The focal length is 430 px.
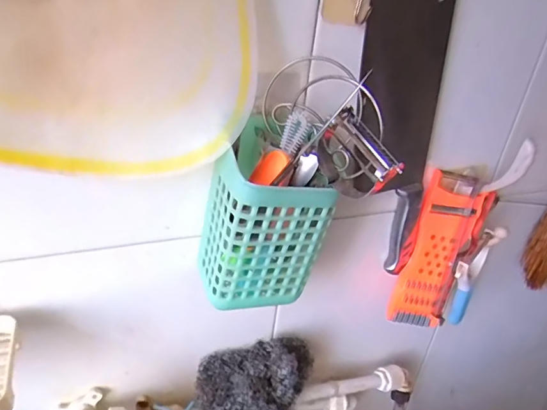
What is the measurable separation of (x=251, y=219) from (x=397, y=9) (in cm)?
21.4

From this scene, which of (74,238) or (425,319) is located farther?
(425,319)

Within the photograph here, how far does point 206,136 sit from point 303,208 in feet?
0.272

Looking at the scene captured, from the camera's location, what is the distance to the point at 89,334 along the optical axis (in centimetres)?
36.5

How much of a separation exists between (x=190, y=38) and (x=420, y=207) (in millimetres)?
283

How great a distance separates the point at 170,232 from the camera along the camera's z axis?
34.9 centimetres

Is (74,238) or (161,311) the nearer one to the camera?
(74,238)

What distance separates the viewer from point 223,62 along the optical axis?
0.898ft

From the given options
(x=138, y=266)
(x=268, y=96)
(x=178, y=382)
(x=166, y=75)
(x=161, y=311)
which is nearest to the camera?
(x=166, y=75)

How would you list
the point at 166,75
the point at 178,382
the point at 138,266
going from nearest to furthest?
1. the point at 166,75
2. the point at 138,266
3. the point at 178,382

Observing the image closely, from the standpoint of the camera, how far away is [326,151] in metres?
0.306

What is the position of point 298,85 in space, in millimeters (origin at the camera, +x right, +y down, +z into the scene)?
(20, -93, 332)

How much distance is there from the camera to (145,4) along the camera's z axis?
259mm

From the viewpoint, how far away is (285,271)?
1.079 feet

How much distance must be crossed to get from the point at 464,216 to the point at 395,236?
2.83 inches

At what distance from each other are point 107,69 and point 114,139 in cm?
4.5

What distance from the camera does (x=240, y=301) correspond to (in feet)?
1.086

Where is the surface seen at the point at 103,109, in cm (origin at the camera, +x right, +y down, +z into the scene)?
(-11.0, -6.2, 27.7)

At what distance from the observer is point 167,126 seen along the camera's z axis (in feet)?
0.936

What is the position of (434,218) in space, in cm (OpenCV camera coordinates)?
(16.5, 1.4, 43.6)

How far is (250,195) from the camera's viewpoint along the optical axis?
0.276 m

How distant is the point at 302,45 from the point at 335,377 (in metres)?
0.417

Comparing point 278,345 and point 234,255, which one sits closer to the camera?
point 234,255
